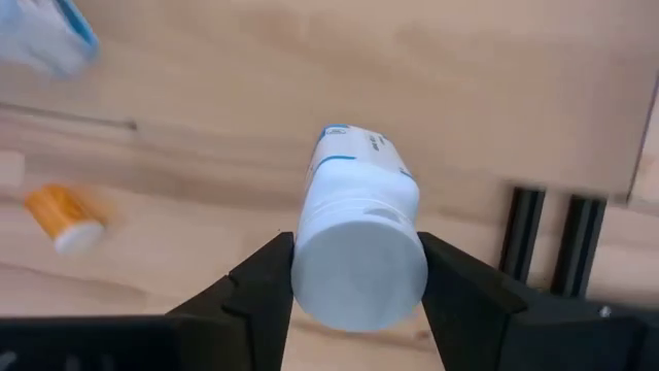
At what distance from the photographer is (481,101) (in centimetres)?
19.1

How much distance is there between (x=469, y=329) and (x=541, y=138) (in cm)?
16.0

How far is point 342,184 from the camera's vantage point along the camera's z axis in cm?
10.4

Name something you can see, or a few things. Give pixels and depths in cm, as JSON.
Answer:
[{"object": "blue-edged label", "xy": [360, 147], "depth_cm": 12.6}]

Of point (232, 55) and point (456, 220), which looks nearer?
point (232, 55)

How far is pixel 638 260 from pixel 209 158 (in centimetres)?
44.7

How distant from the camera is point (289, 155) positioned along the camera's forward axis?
13.97 inches

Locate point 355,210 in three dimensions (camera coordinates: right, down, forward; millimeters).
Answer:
(8, 6, 90)

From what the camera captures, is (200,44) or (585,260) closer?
(200,44)

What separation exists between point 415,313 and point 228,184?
24.4 cm

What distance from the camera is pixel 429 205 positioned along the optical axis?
1.133ft

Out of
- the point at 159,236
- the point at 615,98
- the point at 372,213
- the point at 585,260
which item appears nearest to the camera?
the point at 372,213

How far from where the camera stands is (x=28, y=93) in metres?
0.22

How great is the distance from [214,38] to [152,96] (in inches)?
2.12

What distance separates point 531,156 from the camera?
0.19 meters

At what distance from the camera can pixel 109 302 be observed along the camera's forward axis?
386 millimetres

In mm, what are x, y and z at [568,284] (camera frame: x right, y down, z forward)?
(235, 94, 320)

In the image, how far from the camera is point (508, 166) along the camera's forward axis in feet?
0.64
